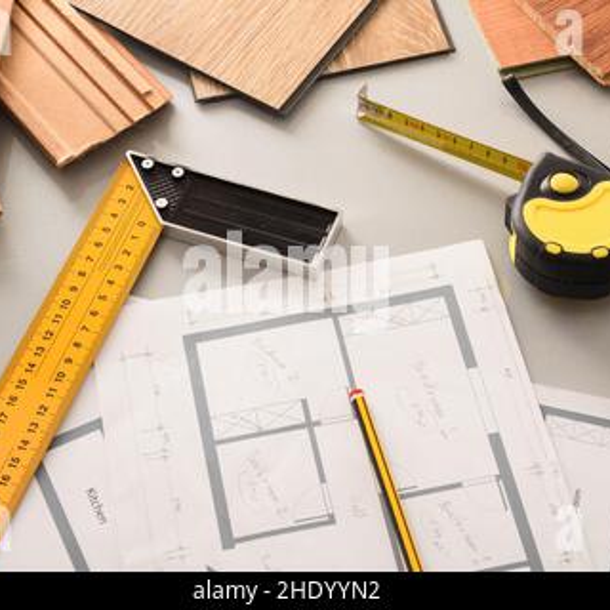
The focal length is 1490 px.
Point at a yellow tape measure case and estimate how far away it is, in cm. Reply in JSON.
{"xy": [580, 229], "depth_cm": 70.9}
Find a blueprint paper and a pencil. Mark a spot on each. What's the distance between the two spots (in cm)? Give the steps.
Blueprint paper: pixel (300, 445), depth ~ 70.8 cm
Pencil: pixel (386, 481), depth ~ 68.9 cm
Gap in the image plane ~ 4.2 cm
Depth gap = 70.8 - 68.9 = 1.9 cm
Total distance = sqrt(gap in the image plane**2 + depth gap**2) = sqrt(4.2**2 + 1.9**2) = 4.6 cm
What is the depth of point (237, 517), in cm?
69.5
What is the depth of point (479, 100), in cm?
79.6
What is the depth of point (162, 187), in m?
0.767
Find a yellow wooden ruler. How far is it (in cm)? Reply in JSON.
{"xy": [37, 387], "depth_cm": 72.1}
